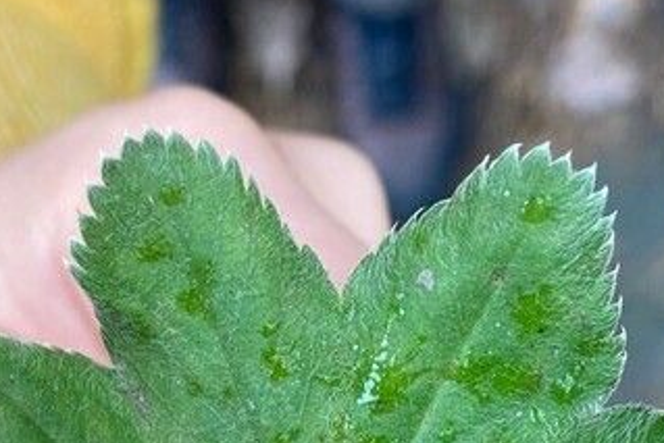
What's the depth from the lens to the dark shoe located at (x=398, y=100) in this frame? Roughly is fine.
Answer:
About 177 cm.
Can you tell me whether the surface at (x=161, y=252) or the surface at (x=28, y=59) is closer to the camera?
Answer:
The surface at (x=161, y=252).
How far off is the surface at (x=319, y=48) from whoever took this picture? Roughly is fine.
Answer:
About 181 cm.
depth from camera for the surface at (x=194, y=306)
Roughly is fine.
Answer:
About 92 cm.
